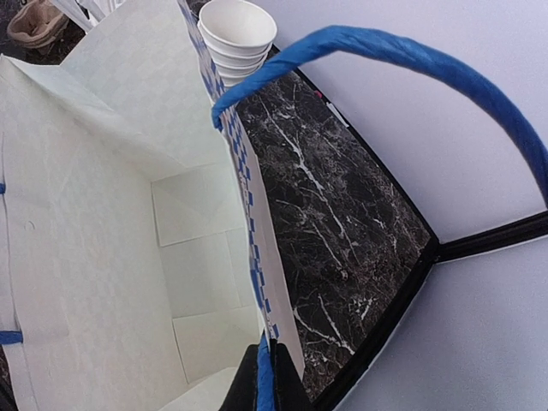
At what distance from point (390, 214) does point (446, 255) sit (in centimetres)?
18.6

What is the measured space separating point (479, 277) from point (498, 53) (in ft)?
1.23

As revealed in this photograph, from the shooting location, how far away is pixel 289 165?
469 mm

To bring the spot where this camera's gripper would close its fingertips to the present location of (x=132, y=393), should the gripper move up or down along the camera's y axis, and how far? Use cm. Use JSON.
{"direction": "down", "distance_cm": 10.8}

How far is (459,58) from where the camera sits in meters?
0.34

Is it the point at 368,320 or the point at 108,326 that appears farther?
the point at 368,320

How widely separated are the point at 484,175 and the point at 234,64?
44.3cm

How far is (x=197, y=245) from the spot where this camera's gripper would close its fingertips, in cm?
25.8

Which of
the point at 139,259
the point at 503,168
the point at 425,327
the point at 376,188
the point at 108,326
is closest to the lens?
the point at 108,326

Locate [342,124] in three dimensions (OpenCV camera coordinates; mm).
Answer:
(148, -157, 538)

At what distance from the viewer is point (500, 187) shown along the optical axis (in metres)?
0.40

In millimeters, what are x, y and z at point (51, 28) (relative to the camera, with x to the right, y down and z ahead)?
(-351, -291, 330)

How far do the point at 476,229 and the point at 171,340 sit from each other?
1.850ft

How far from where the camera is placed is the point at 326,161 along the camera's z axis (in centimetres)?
49.7

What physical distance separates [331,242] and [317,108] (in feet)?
0.84

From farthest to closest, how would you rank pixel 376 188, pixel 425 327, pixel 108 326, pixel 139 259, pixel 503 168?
pixel 376 188 → pixel 425 327 → pixel 503 168 → pixel 139 259 → pixel 108 326

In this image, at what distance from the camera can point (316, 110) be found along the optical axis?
0.53 metres

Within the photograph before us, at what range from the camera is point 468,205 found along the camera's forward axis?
46.6 centimetres

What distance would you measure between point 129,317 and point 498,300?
0.50 meters

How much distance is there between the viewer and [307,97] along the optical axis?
53.1 cm

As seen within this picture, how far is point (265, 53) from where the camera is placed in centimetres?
29.4

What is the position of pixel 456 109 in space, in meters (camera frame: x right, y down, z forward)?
(0.309, -0.157, 0.388)

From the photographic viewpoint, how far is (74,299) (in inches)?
6.97

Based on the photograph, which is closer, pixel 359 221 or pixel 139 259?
pixel 139 259

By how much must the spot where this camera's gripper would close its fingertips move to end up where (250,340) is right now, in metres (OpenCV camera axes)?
(-0.019, 0.106, 0.229)

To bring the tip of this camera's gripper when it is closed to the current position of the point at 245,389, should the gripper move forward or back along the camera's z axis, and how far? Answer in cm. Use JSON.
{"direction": "back", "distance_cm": 2.9}

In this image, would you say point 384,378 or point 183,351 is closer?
point 183,351
